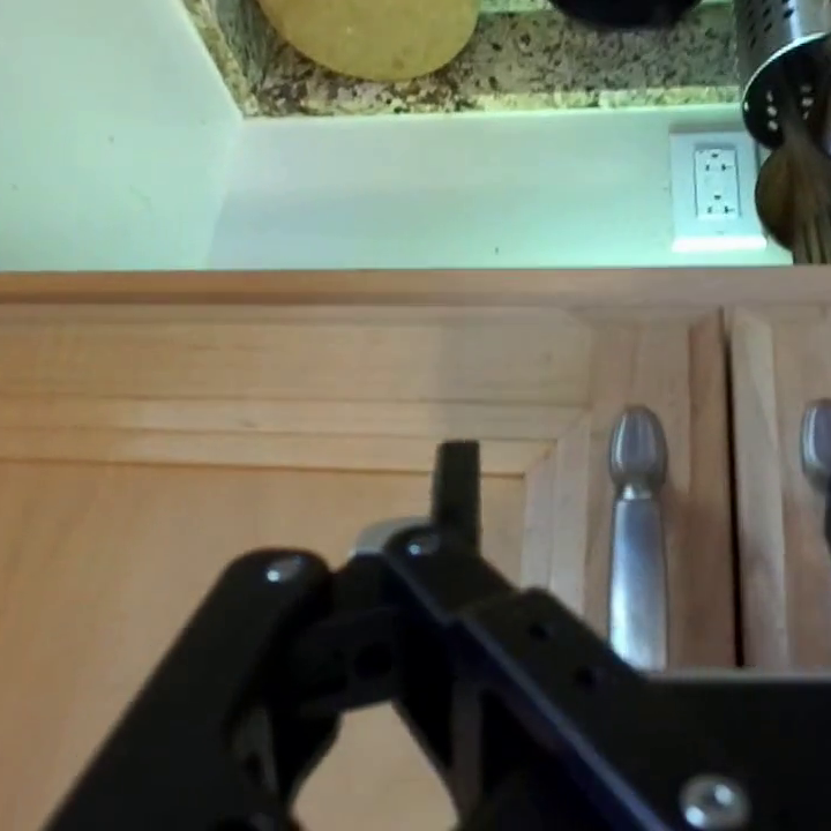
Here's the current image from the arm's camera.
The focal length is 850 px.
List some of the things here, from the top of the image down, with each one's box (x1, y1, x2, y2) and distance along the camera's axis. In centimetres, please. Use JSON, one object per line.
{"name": "white electrical outlet", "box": [671, 129, 766, 250], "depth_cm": 67.8}
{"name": "silver cabinet handle", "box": [609, 406, 667, 669], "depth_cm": 23.1}

